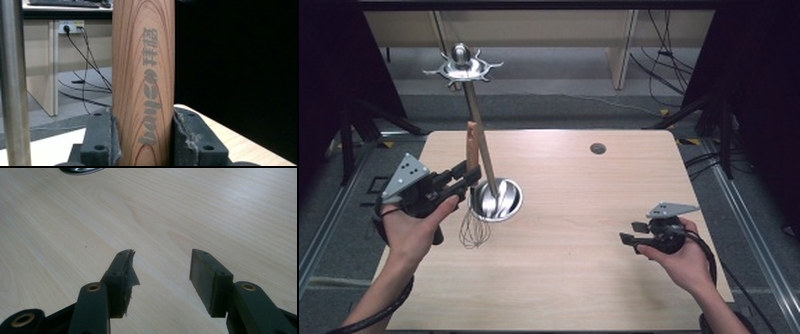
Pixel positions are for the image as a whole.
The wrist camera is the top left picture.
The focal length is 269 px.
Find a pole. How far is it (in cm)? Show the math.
Pixel: (11, 86)
Edges: (0, 85), (26, 83)
Span in pixels = sqrt((26 - 0)^2 + (85 - 83)^2) = 26 px
True span ≈ 1.7 cm
Depth = focal length * true span / span in pixels = 269 * 1.7 / 26 = 17.6 cm
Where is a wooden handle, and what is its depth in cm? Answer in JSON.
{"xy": [143, 100], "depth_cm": 9.4}
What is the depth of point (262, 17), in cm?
118.3
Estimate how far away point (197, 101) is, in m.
1.53
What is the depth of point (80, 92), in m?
2.16
